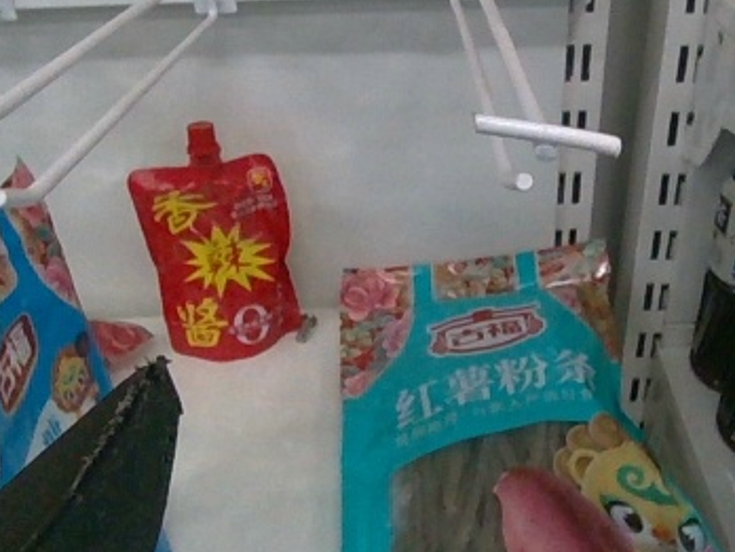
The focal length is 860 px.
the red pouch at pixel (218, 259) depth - 0.584 metres.
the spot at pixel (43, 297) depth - 0.406 metres.
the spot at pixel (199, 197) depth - 0.558 metres.
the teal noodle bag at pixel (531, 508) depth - 0.429 metres.
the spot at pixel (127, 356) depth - 0.629 metres.
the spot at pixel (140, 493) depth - 0.092 metres.
